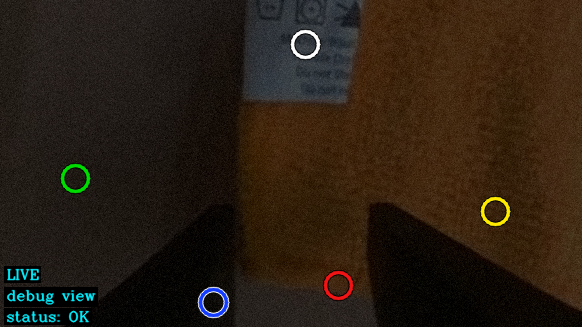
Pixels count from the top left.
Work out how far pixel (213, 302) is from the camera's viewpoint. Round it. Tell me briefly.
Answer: Somewhere near 8 centimetres.
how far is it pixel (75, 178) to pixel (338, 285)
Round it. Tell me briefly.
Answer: Close to 5 centimetres.
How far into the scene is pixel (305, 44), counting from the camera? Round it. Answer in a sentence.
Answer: Pixel (305, 44) sits about 10 centimetres away.
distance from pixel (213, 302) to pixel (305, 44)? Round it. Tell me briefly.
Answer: Roughly 5 centimetres.
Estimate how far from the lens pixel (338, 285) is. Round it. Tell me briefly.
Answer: Depth: 11 centimetres.
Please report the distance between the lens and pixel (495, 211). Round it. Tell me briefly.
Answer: Estimated at 11 centimetres.
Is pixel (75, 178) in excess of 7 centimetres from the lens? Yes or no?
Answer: yes
